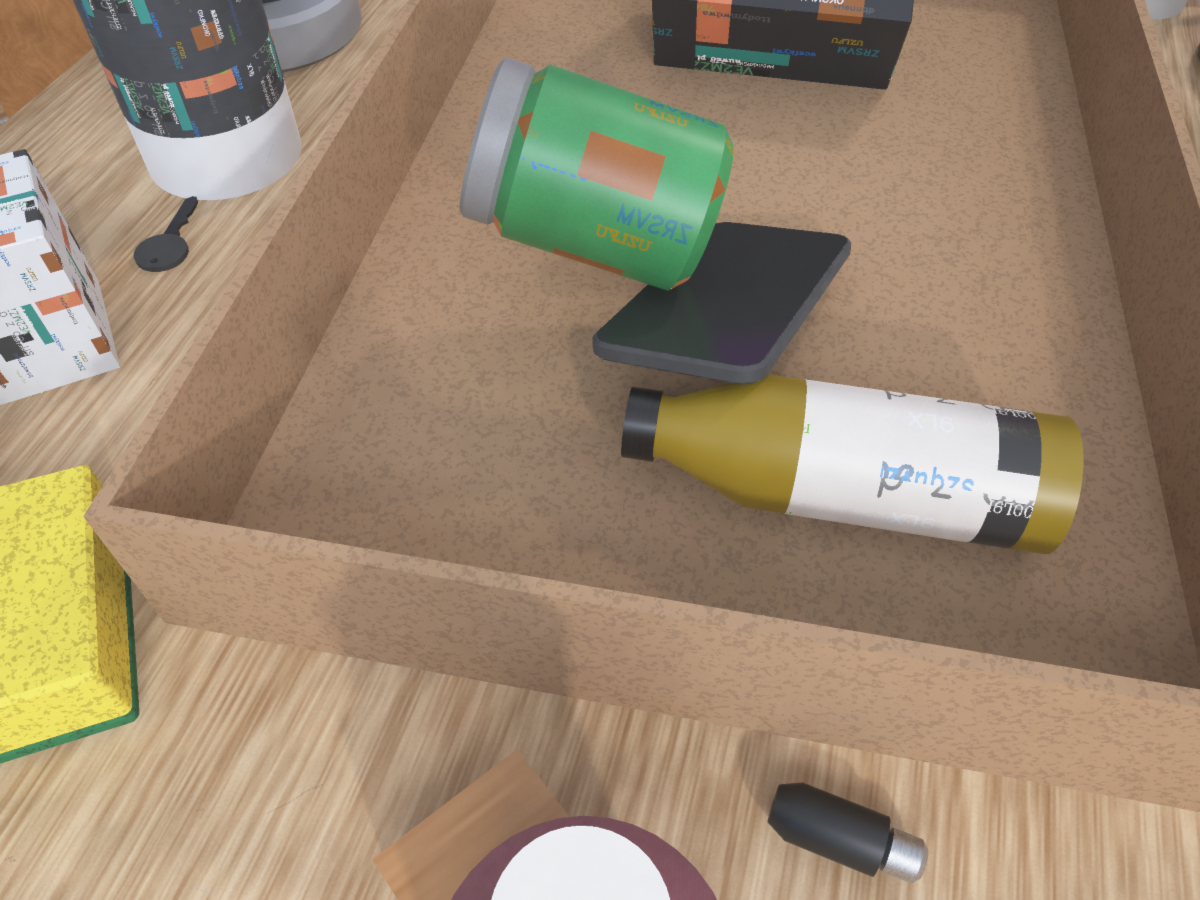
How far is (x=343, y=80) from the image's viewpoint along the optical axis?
60.8 centimetres

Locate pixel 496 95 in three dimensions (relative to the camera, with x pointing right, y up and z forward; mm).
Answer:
(-41, 141, 375)

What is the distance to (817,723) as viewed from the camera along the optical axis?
330 millimetres

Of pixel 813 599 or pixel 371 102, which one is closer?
pixel 813 599

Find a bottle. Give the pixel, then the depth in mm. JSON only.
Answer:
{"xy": [871, 458], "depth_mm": 357}

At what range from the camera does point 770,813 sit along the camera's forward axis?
0.316 metres

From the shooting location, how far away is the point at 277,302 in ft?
1.347

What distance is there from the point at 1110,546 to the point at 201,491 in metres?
0.369

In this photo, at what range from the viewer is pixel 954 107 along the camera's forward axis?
1.924 ft

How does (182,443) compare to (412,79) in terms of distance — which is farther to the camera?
(412,79)

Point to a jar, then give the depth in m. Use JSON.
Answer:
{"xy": [596, 173], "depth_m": 0.378}

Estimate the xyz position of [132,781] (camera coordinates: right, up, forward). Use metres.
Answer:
(-0.165, -0.117, 0.333)

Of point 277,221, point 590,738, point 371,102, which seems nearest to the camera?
point 590,738

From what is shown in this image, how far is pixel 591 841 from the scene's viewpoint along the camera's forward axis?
6.30 inches

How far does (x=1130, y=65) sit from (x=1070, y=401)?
0.214m

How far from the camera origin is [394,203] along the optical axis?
20.72 inches

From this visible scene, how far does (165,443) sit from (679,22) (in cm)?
40.0

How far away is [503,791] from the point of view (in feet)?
0.966

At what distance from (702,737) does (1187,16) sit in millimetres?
638
